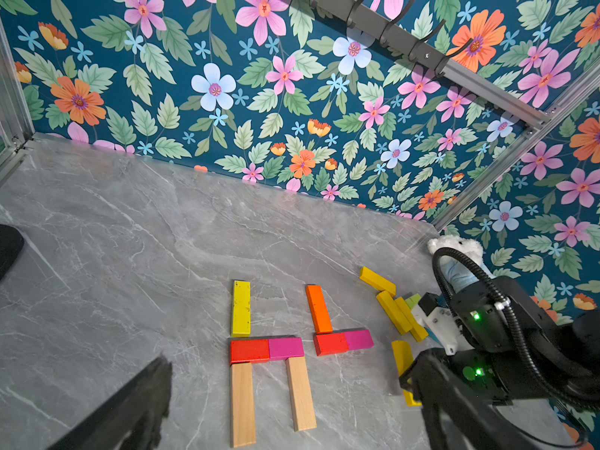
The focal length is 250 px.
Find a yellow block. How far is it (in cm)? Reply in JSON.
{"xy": [369, 277], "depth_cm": 59.8}
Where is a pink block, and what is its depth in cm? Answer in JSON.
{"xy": [287, 347], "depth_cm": 41.0}
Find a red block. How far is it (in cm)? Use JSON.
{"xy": [247, 350], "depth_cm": 38.3}
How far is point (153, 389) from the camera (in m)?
0.079
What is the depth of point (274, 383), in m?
0.383
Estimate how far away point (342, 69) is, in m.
0.535
